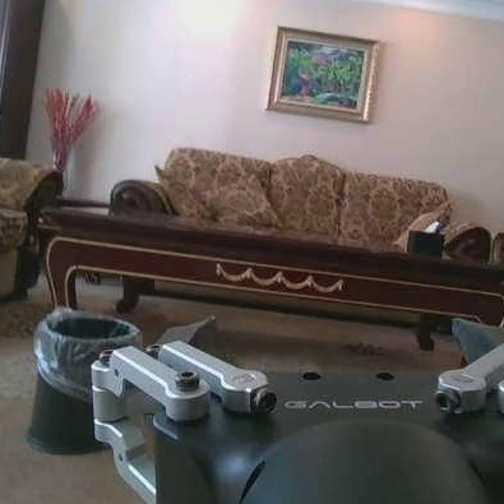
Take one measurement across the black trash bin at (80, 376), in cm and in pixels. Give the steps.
Actual span ≈ 33.6 cm
Edges: (65, 453), (92, 316)
Apparent span = √((92 - 65)² + (453 - 316)²) = 140 px
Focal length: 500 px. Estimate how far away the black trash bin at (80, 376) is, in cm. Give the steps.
Depth = focal length · actual span / apparent span = 500 · 33.6 / 140 = 120.0 cm
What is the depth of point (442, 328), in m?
2.854
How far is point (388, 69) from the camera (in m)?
3.889
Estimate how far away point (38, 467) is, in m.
1.053
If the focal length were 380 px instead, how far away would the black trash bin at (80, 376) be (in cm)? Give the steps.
Depth = focal length · actual span / apparent span = 380 · 33.6 / 140 = 91.2 cm
